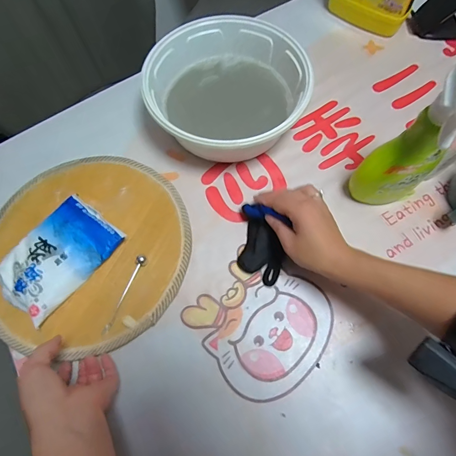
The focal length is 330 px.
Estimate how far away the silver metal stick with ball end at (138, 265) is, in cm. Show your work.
Edge pixels: (143, 255), (107, 332)
Real span ≈ 10.9 cm
Span in pixels = √((143 − 107)² + (332 − 255)²) = 85 px
Distance from the camera = focal length × real span / span in pixels = 330 × 10.9 / 85 = 42.3 cm
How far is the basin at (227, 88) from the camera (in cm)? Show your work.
Edge pixels: (140, 88), (313, 88)
Real span ≈ 26.5 cm
Span in pixels = 313 − 140 = 173 px
Distance from the camera = focal length × real span / span in pixels = 330 × 26.5 / 173 = 50.5 cm
